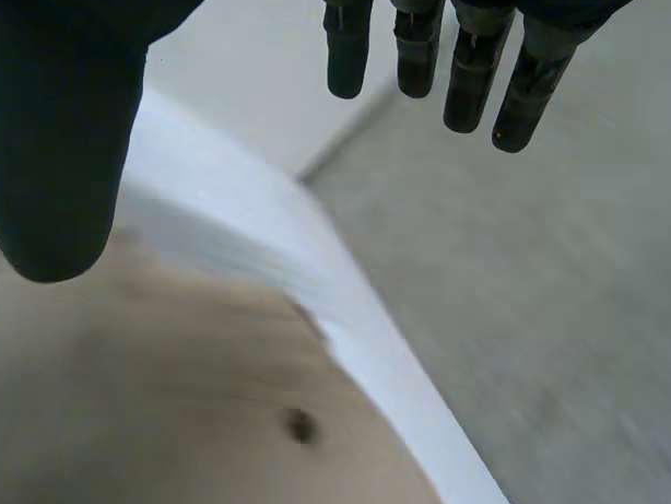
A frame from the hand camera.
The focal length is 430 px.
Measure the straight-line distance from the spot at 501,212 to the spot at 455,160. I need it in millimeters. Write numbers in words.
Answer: one hundred twenty-nine millimetres
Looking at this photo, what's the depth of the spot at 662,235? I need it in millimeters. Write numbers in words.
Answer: five hundred twelve millimetres
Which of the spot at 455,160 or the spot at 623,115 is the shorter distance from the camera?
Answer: the spot at 623,115
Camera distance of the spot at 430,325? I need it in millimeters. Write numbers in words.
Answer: six hundred fifty-three millimetres
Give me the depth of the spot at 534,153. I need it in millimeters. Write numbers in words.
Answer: six hundred thirty-seven millimetres
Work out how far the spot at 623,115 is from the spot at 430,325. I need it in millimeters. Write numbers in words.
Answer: three hundred ninety-two millimetres
